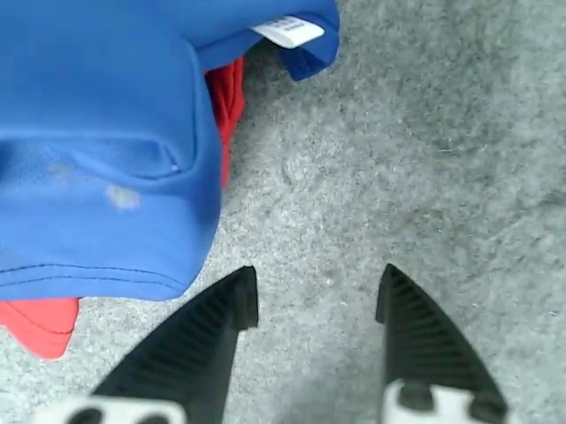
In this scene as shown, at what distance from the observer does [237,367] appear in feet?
0.783

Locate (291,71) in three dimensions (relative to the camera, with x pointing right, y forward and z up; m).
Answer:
(0.004, 0.178, 0.062)

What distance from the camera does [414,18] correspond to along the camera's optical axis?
17.7cm

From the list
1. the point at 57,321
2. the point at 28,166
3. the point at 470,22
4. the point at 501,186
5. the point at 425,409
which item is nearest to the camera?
the point at 425,409

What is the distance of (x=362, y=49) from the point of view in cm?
18.1

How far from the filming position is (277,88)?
0.609 ft

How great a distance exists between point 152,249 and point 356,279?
4.99 inches

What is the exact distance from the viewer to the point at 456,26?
17.9 cm

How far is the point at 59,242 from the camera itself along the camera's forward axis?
0.417 feet

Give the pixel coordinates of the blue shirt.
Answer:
[97, 141]

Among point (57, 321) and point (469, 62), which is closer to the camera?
point (57, 321)

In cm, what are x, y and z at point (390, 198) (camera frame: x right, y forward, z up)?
(5.6, 20.6, 0.7)

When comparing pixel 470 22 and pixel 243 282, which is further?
pixel 470 22

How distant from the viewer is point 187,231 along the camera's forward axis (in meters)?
0.121

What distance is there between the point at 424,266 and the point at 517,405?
4.92 inches

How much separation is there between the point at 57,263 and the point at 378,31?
0.524ft

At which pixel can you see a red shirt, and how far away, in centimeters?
(40,322), 15.2 centimeters

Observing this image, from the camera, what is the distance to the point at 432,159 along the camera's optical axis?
199mm

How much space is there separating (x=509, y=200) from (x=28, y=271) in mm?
217
